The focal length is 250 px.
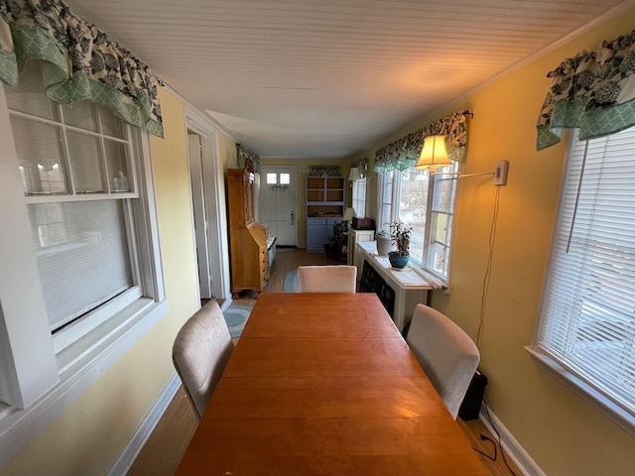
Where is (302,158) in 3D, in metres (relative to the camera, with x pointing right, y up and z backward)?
(-0.36, 1.89, -6.00)

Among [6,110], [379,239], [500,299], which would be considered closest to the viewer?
[6,110]

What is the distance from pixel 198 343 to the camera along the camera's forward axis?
1074 millimetres

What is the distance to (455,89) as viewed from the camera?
6.14ft

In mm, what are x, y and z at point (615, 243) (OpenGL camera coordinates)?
(1218, -22, -1037)

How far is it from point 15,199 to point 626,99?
85.6 inches

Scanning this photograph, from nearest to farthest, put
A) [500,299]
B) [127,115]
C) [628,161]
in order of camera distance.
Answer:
[628,161] < [127,115] < [500,299]

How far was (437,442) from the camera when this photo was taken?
2.51 feet

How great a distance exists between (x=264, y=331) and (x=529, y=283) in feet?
4.84

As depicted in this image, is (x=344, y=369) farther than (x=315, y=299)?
No

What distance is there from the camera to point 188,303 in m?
2.25

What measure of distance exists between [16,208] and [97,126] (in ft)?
2.26

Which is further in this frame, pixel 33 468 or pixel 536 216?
pixel 536 216

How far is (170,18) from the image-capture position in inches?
43.4

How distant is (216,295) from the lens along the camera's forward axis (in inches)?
132

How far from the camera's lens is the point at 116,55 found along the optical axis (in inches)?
49.0

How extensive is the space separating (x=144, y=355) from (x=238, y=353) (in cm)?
87

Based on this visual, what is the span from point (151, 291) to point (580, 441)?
2447 millimetres

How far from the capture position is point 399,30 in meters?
1.18

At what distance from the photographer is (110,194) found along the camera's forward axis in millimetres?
1397

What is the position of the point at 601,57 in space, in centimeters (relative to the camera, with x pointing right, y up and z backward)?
(111, 71, -100)

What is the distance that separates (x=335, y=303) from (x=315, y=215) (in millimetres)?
4841
